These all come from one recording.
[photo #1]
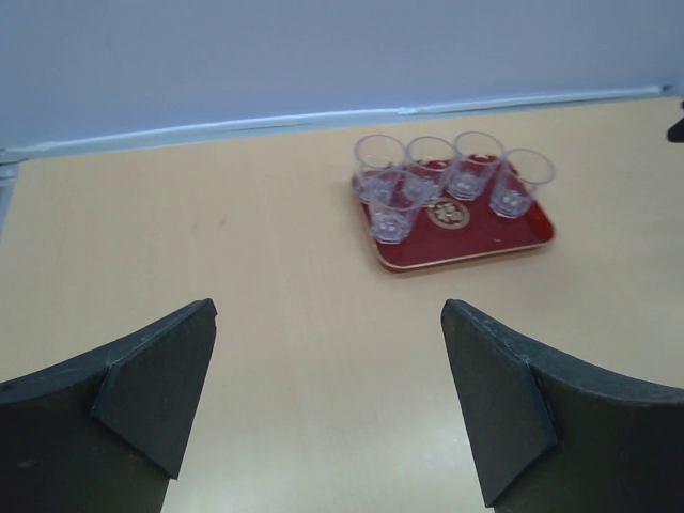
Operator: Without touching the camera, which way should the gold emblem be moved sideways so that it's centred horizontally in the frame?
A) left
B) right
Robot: A) left
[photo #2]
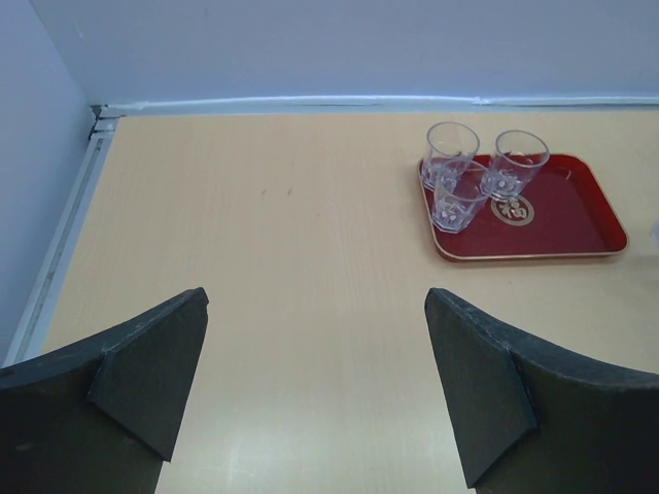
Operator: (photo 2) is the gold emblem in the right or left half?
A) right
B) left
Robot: A) right
